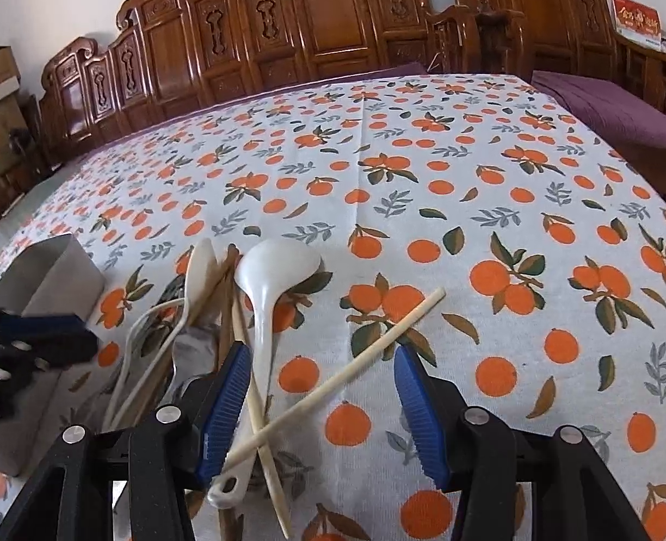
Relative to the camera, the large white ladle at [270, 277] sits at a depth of 7.4 in.
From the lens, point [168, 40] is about 41.4 in away.
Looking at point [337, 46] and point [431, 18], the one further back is point [337, 46].
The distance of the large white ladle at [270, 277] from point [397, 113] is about 12.4 in.
